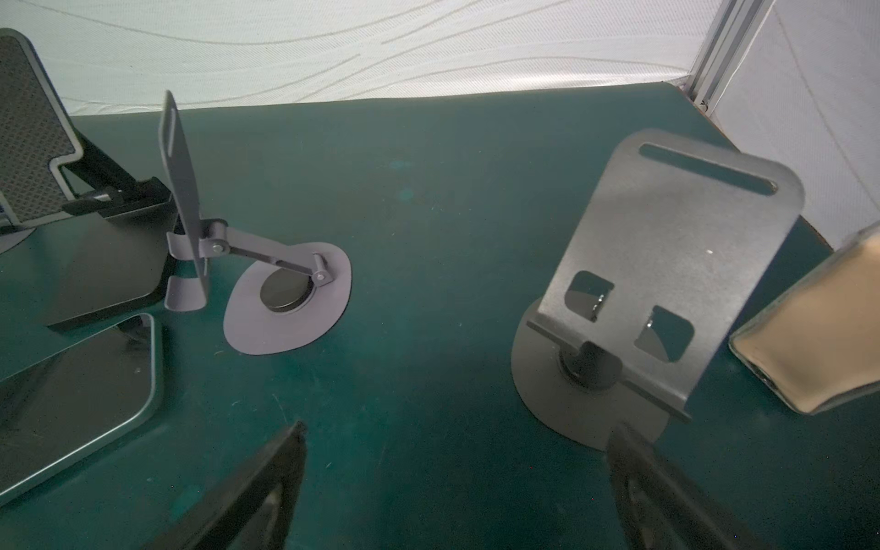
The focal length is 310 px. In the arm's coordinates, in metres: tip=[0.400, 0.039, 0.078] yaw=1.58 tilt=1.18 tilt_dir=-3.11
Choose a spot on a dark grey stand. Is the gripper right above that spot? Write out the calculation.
Dark grey stand: pixel (667, 266)
Spot straight below the gripper: (459, 476)
Offset right in the picture ≈ 0.076 m
Offset up in the picture ≈ 0.046 m
Picture right, in the arm's axes = (cos(yaw), sin(yaw)) = (cos(1.58), sin(1.58)) = (-0.009, 1.000)
Picture up, in the arm's axes = (-sin(yaw), cos(yaw)) = (-1.000, -0.009)
Move = offset right * picture right + offset up * picture up = 0.076 * (-0.009, 1.000) + 0.046 * (-1.000, -0.009) = (-0.047, 0.076) m
Target = tip + move = (0.400, 0.039) + (-0.047, 0.076) = (0.353, 0.115) m
Distance to move = sqrt((-0.047)^2 + 0.076^2) = 0.089 m
Lined up (within 0.02 m)? 0.089 >= 0.02, so no
